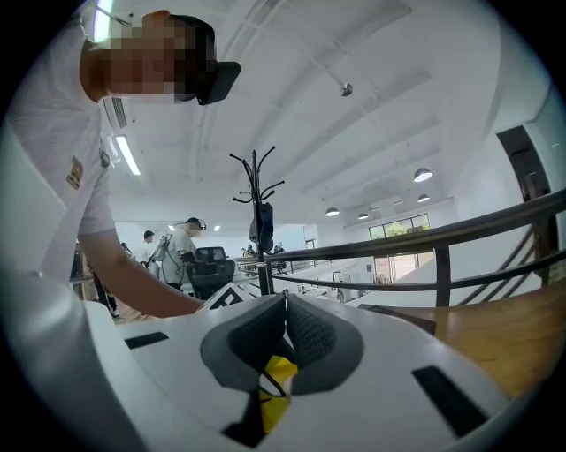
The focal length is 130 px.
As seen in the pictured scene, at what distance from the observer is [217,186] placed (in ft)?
15.405

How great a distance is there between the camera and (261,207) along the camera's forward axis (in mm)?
891

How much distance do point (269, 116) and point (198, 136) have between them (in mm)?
1752

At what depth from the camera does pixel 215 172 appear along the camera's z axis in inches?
165.69

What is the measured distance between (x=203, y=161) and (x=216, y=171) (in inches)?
34.38

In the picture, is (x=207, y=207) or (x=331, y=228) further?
(x=331, y=228)

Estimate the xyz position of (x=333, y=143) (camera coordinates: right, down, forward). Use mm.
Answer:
(1587, -2612, 3677)

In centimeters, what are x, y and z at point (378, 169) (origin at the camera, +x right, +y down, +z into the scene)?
(392.8, -237.1, 462.5)

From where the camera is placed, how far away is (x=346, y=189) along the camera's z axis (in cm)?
602.7

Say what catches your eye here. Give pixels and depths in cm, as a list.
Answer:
- coat stand (259, 212): 88.0 cm

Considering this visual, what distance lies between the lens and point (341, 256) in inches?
26.20

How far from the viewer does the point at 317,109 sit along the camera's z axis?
259.1 cm

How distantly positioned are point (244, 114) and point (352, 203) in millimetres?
6878

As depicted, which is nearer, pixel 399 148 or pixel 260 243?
pixel 260 243

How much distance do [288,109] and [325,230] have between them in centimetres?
577.3

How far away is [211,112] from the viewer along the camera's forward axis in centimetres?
203.1

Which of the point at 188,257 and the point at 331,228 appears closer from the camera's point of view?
the point at 188,257

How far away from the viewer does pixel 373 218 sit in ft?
22.143
